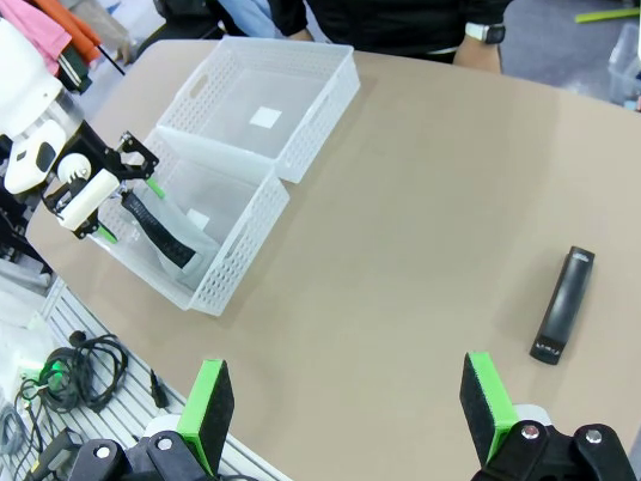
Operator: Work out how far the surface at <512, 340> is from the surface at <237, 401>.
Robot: 33.2 cm.
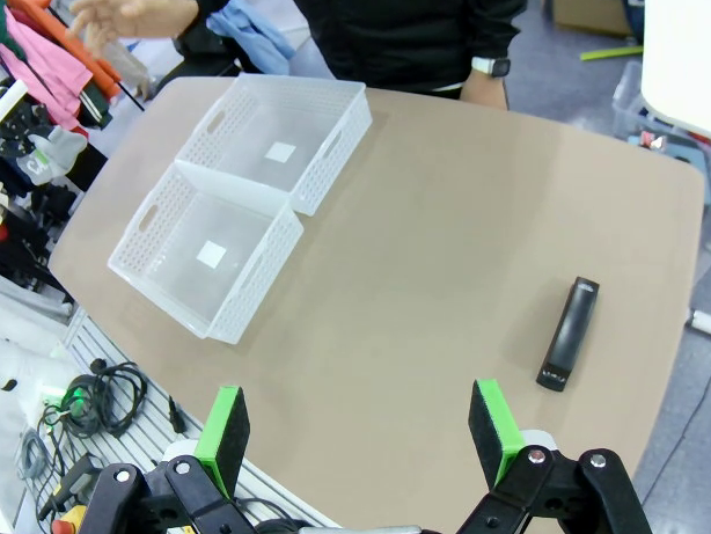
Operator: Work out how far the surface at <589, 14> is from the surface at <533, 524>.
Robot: 227.9 cm.
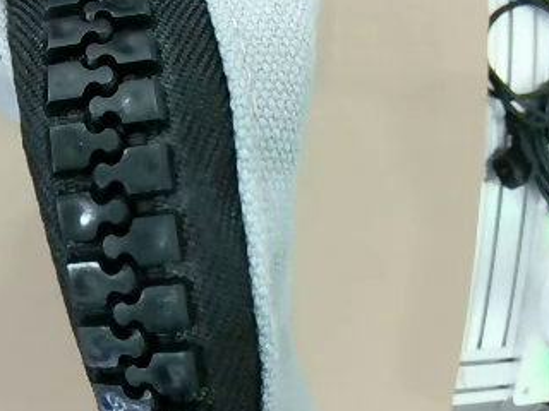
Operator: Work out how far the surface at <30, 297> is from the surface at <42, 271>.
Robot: 1.8 cm.
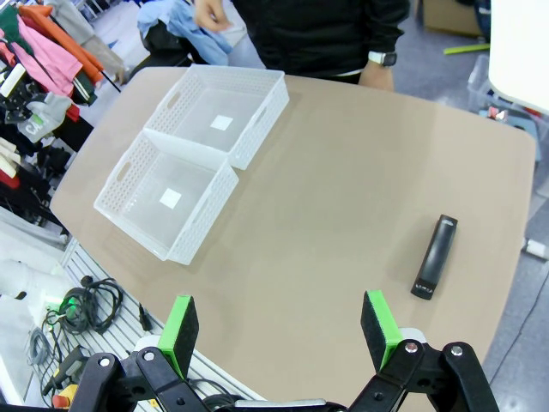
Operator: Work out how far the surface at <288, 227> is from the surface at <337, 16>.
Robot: 45.5 cm.
